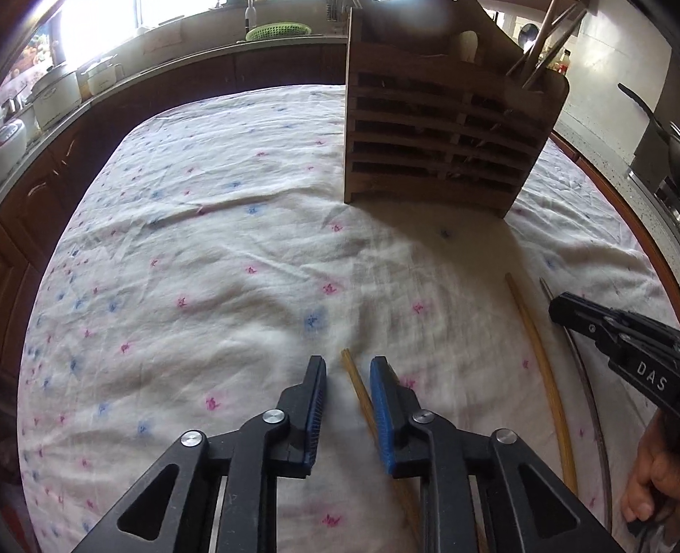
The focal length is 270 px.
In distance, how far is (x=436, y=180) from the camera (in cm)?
18.0

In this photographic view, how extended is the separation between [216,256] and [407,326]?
0.12m

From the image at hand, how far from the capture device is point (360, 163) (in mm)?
170

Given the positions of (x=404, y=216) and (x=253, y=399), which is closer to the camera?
(x=253, y=399)

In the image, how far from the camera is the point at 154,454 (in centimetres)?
8.9

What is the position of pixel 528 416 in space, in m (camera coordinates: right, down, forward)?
(0.103, 0.074, 0.107)

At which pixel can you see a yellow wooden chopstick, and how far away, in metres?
(359, 393), 0.117 metres

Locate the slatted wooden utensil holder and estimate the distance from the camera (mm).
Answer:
(431, 139), 152 mm

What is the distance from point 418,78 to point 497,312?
14.5cm

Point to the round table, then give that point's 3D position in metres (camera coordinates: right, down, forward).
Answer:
(209, 236), at (-0.088, -0.028, 0.168)

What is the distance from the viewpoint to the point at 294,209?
18.6 centimetres

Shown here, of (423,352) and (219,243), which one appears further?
(219,243)

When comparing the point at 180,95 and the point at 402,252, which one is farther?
the point at 180,95

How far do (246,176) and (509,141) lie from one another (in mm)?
205

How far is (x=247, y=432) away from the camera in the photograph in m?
0.07

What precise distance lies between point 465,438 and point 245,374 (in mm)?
98

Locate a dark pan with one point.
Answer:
[654,121]

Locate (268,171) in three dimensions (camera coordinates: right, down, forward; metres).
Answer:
(-0.061, -0.090, 0.215)

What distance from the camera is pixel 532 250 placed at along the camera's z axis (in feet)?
0.59

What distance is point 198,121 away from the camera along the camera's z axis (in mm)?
301

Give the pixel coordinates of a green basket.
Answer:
(279,31)

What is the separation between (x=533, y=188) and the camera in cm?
24.2
